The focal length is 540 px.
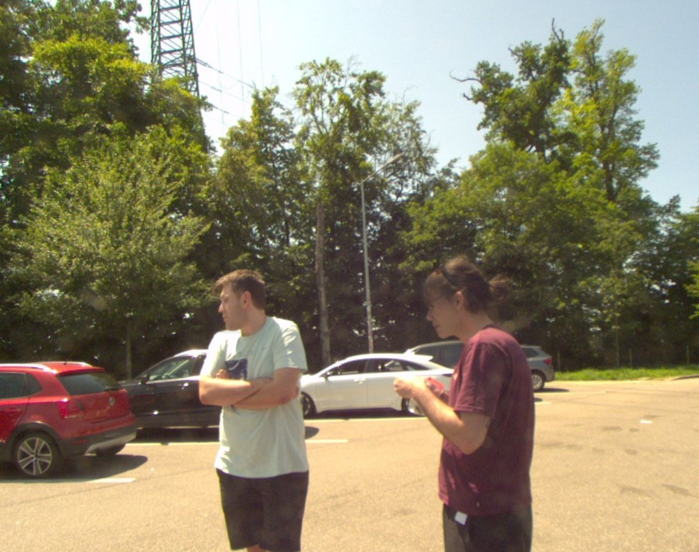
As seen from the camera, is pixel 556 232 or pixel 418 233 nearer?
pixel 418 233

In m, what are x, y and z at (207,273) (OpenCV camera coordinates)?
(-6.18, 0.01, 24.35)

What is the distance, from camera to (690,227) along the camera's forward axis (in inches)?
1467

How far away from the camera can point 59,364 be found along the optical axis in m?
20.3

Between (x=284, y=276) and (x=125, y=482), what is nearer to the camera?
(x=125, y=482)

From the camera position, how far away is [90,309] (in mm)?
17293

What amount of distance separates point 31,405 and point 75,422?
0.55 metres

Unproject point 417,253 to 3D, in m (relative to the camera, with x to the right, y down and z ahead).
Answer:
(3.50, -1.04, 27.65)

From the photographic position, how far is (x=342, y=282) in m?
28.5

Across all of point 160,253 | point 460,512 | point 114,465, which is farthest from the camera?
point 160,253

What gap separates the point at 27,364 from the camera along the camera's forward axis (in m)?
20.9

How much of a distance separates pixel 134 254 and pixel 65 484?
9.99 meters

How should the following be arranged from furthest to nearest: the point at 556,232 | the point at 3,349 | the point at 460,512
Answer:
the point at 556,232, the point at 3,349, the point at 460,512

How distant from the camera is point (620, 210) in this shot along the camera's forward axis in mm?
33826

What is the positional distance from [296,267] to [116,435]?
21.7m

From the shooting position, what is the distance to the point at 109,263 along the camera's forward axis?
618 inches

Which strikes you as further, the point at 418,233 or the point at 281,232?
the point at 281,232

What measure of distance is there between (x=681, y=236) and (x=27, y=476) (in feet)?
127

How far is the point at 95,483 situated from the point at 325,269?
71.0 ft

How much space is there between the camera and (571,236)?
27.7 metres

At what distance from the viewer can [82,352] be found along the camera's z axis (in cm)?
2191

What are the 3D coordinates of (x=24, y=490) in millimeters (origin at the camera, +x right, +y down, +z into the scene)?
(-4040, 2690, 6613)

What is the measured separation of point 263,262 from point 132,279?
9.38 metres
